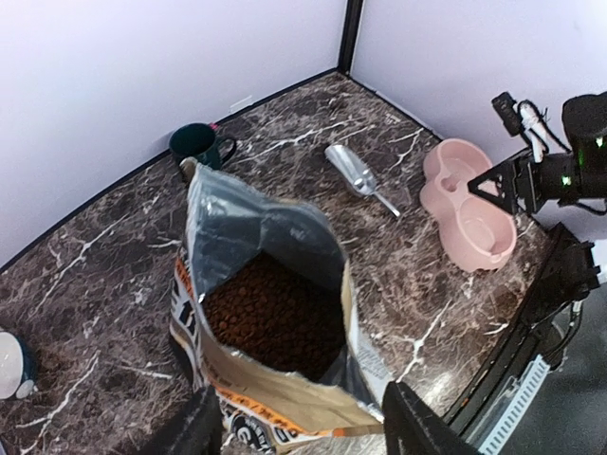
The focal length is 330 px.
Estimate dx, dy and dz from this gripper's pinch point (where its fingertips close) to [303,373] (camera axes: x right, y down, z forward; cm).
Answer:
(0.6, 8.6, 20.1)

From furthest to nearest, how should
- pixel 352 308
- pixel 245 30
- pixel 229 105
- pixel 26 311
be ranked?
1. pixel 229 105
2. pixel 245 30
3. pixel 26 311
4. pixel 352 308

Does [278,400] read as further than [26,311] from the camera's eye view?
No

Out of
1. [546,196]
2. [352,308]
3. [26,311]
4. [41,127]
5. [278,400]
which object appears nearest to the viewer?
[278,400]

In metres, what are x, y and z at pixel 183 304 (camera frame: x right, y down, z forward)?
(-0.096, 0.065, 0.262)

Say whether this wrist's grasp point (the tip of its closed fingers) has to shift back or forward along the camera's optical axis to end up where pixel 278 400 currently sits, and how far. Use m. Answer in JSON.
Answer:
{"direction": "forward", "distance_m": 0.085}

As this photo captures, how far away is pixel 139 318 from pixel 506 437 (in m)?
0.63

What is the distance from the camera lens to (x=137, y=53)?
46.3 centimetres

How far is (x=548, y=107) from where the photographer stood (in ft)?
1.63

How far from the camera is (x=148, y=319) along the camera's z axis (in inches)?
18.28

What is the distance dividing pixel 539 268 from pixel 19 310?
1.02 meters

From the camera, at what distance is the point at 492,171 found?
340 mm

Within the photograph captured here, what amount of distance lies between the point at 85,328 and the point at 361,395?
0.48m

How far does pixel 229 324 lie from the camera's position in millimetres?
323

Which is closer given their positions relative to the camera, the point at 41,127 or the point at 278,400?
the point at 278,400

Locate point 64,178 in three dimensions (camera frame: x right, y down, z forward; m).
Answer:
(-0.447, -0.096, 0.514)

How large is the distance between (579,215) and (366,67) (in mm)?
685

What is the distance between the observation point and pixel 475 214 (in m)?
0.58

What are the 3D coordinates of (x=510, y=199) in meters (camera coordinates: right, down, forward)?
(0.254, -0.034, 0.326)

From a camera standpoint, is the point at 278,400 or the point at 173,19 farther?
the point at 173,19

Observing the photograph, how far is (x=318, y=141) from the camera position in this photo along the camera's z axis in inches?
26.56

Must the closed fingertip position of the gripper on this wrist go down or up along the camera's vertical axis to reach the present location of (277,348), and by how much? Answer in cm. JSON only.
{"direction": "down", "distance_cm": 6.4}

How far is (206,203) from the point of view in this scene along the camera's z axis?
9.29 inches

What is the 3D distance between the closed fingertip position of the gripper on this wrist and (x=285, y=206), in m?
0.15

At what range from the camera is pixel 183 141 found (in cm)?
57.5

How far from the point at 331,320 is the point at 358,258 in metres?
0.23

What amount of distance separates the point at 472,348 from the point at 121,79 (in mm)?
757
